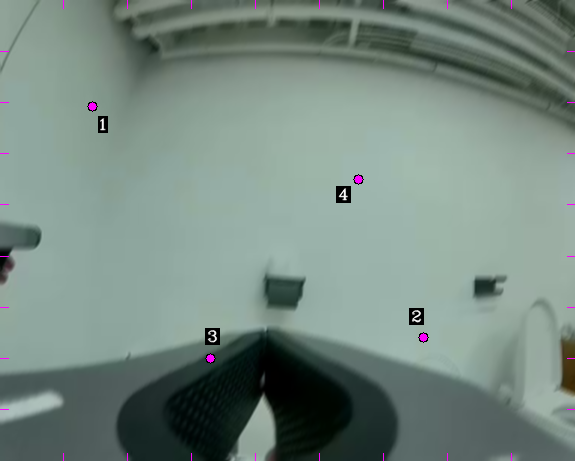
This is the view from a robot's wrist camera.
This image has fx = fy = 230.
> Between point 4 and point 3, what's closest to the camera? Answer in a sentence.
Of point 4 and point 3, nearest the camera position is point 3.
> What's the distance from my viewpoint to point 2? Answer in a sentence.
The picture puts point 2 at a depth of 115.9 centimeters.
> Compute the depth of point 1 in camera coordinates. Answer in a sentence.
Point 1 appears at a camera distance of 106.4 centimeters.
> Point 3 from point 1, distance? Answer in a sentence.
Measured point to point, point 3 and point 1 are 179.6 centimeters apart.
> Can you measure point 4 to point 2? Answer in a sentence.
The segment joining point 4 and point 2 has a length of 100.0 centimeters.
